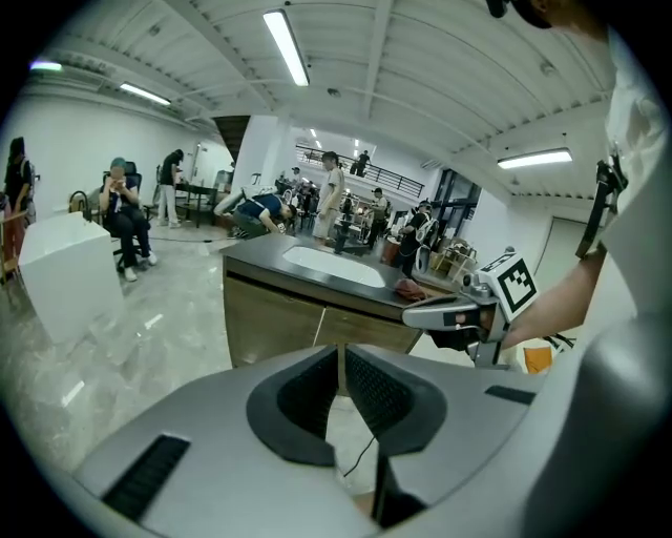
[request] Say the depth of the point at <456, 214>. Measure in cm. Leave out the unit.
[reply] 492.4
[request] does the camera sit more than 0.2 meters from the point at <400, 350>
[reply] Yes.
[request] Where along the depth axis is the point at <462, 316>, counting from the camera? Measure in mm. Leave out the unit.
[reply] 174
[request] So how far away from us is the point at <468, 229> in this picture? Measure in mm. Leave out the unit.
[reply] 3963
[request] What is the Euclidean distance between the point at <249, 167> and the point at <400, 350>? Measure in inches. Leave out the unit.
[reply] 153.8
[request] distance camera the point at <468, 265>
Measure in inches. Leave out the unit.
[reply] 133.3
